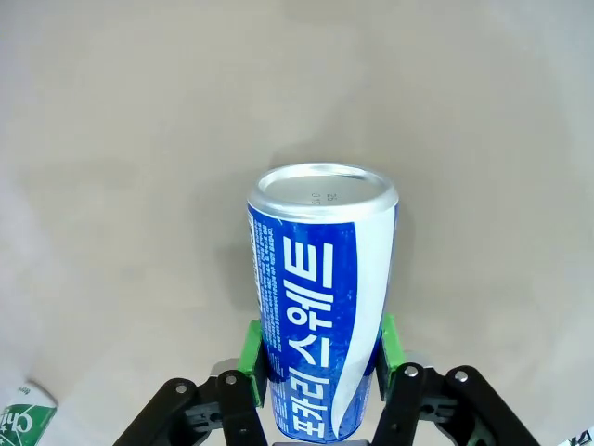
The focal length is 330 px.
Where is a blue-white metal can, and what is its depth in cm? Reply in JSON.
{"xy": [322, 217], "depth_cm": 9.0}
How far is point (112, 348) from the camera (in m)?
0.210
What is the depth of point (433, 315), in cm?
16.9
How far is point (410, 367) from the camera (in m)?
0.100
